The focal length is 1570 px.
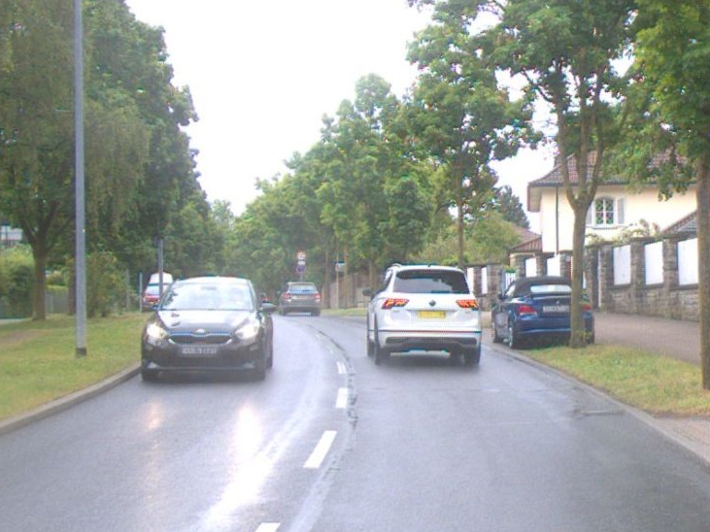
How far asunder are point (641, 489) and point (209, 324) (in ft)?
43.3

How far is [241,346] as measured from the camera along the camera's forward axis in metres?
23.9

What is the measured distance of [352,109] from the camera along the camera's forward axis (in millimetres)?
65946

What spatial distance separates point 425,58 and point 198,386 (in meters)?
26.6

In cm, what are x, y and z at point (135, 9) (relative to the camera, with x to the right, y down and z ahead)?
(-698, -787, 5189)

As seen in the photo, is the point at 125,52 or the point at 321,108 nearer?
the point at 125,52

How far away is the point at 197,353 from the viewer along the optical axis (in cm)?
2390

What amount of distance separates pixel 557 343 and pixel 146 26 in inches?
1126

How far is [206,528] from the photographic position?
980 cm

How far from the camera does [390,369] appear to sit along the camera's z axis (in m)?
25.7

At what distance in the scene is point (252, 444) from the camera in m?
14.5

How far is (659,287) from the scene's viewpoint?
40892 mm

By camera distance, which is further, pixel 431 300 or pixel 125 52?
pixel 125 52

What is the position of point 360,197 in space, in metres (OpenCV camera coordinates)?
(0.26, -2.71, 65.30)

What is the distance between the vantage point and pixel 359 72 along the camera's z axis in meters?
67.1

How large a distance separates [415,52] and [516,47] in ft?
63.5

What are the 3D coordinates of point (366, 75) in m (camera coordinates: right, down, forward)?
(0.50, -7.72, 67.19)

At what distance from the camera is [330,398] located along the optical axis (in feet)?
63.6

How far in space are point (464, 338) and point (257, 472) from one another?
14.0 meters

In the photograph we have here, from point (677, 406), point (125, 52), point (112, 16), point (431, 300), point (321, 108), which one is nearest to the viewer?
point (677, 406)

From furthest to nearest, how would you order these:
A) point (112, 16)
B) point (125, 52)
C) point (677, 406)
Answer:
point (125, 52) → point (112, 16) → point (677, 406)

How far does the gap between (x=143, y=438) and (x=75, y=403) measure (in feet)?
12.3
